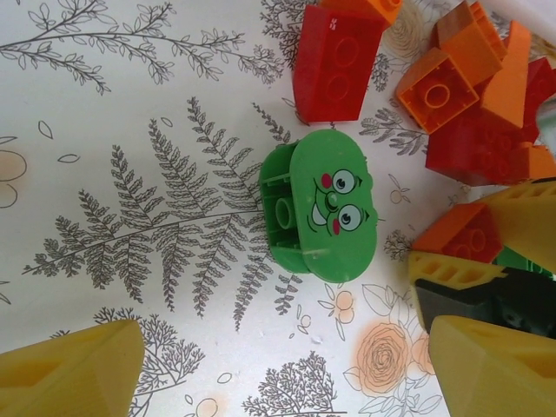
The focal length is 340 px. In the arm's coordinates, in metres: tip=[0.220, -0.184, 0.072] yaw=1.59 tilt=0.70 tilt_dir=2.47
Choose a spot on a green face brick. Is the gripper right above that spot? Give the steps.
Green face brick: pixel (321, 217)
Where the gripper would land: (220, 297)
Gap right in the picture ≈ 0.032 m
Gap up in the picture ≈ 0.033 m
Picture right, in the arm's axes = (cos(yaw), sin(yaw)) = (cos(1.59), sin(1.59)) = (-0.019, 1.000)
Picture up, in the arm's axes = (-sin(yaw), cos(yaw)) = (-1.000, -0.019)
Move = gap right · picture right + gap up · picture up = 0.032 · (-0.019, 1.000) + 0.033 · (-1.000, -0.019) = (-0.034, 0.031) m
Target = tip + move = (0.220, -0.184) + (-0.034, 0.031) = (0.186, -0.153) m
Length of the move = √((-0.034)² + 0.031²) = 0.046 m
Lined up (within 0.02 m)? 0.046 ≥ 0.02, so no
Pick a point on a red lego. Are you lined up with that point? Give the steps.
Red lego: pixel (339, 43)
Where the gripper would land: (220, 297)
Gap right in the picture ≈ 0.044 m
Gap up in the picture ≈ 0.110 m
Picture right, in the arm's axes = (cos(yaw), sin(yaw)) = (cos(1.59), sin(1.59)) = (-0.019, 1.000)
Picture up, in the arm's axes = (-sin(yaw), cos(yaw)) = (-1.000, -0.019)
Move = gap right · picture right + gap up · picture up = 0.044 · (-0.019, 1.000) + 0.110 · (-1.000, -0.019) = (-0.111, 0.042) m
Target = tip + move = (0.220, -0.184) + (-0.111, 0.042) = (0.109, -0.142) m
Length of the move = √((-0.111)² + 0.042²) = 0.119 m
Lined up (within 0.02 m)? 0.119 ≥ 0.02, so no
